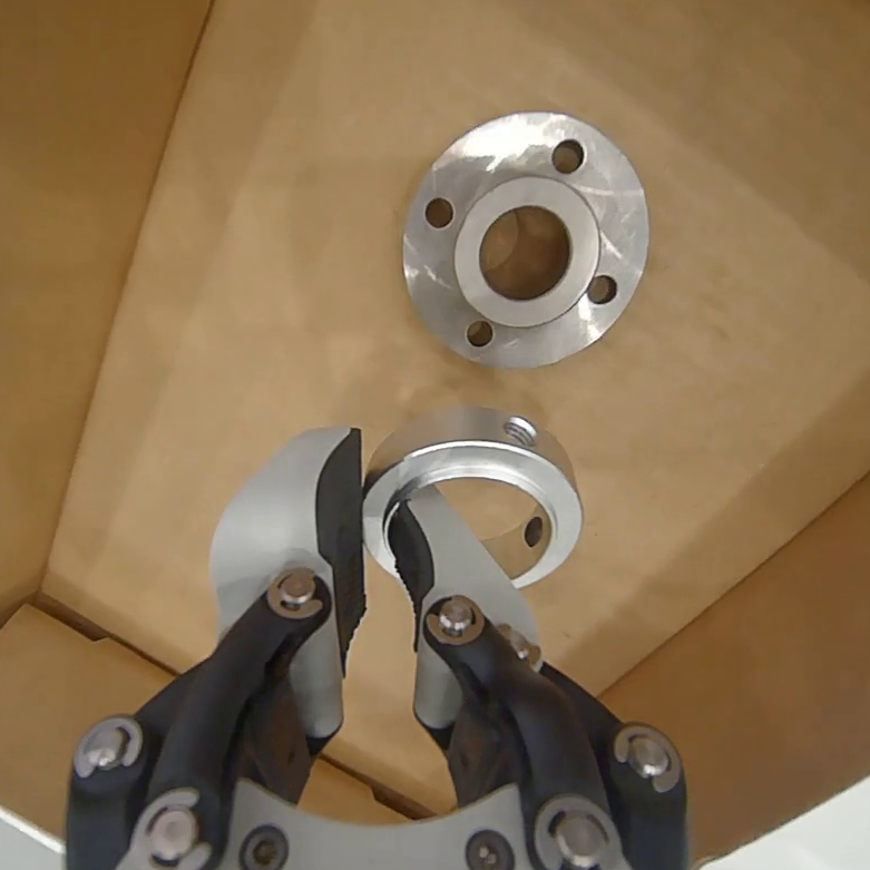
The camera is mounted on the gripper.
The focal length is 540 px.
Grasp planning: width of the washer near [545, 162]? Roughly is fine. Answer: ~0.06 m
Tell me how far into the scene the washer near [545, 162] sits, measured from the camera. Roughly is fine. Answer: ~0.11 m
